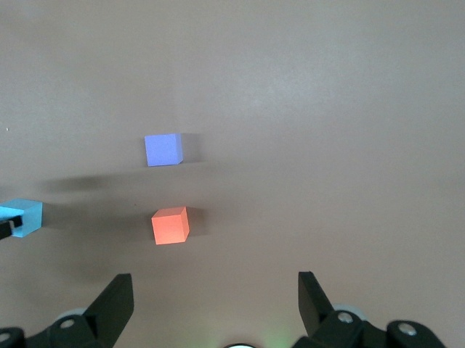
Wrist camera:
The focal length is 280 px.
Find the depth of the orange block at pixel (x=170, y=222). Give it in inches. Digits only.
22.8
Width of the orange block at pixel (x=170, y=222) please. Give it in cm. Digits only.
7.2
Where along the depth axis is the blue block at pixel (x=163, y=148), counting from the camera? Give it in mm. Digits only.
547
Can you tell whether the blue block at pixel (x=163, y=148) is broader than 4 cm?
yep
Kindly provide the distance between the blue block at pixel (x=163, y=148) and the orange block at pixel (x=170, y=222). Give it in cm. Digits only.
15.4
